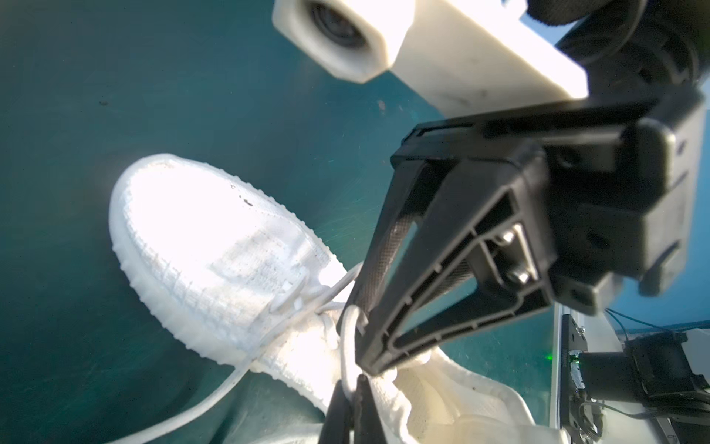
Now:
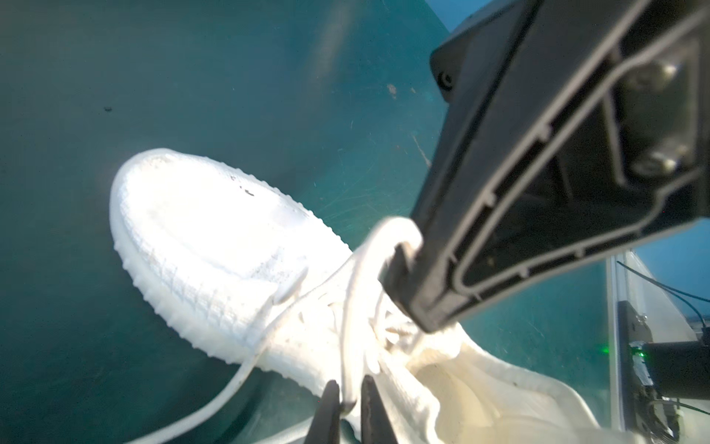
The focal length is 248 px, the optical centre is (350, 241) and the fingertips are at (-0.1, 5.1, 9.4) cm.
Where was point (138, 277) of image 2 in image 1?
[136, 279]
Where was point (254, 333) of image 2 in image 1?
[251, 338]
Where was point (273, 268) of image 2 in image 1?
[267, 275]
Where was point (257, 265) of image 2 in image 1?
[252, 272]
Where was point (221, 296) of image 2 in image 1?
[221, 303]
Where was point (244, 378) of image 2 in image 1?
[238, 379]
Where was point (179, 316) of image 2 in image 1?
[175, 318]
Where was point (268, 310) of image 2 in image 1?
[266, 318]
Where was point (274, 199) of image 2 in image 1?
[270, 210]
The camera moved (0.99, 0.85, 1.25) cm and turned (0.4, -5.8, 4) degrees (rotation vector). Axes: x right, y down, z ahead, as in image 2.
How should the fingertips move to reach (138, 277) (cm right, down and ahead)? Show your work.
Same point in image 1: (136, 279)
Lens distortion: small
With the camera's turn undone = (136, 279) rotated by (-0.4, 5.8, -4) degrees = (179, 291)
Shift in x = 179 - 138 = 41 px
Pixels from centre = 179 - 350 = -171 px
Depth = (focal length × move right - pixels from centre × move ahead) / shift = (248 × 0.99 - (-171) × 1.25) / 41 = (245.52 - (-213.75)) / 41 = 459.27 / 41 = 11.2 cm
Right of the camera = (x - centre x) × depth / focal length = (138 - 350) × 11.2 / 248 = -9.6 cm
Down from the camera = (y - centre y) × depth / focal length = (277 - 241) × 11.2 / 248 = 1.6 cm
Offset = (right, down, depth) - fingertips = (-9.6, 1.6, 11.2) - (-0.1, 5.1, 9.4) = (-9.5, -3.5, 1.8) cm
If I closed now, would that point be between the fingertips? no
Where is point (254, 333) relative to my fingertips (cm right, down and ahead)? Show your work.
Same point in image 1: (251, 338)
Lens distortion: small
With the camera's turn undone = (251, 338) rotated by (-0.4, 5.8, -4) degrees = (286, 342)
Shift in x = 286 - 254 = 32 px
Pixels from centre = 286 - 350 = -64 px
Depth = (focal length × move right - pixels from centre × move ahead) / shift = (248 × 0.99 - (-64) × 1.25) / 32 = (245.52 - (-80)) / 32 = 325.52 / 32 = 10.2 cm
Right of the camera ≈ -3.9 cm
Down from the camera ≈ 3.5 cm
Offset = (right, down, depth) - fingertips = (-3.9, 3.5, 10.2) - (-0.1, 5.1, 9.4) = (-3.8, -1.6, 0.8) cm
If I closed now, would that point be between the fingertips? maybe
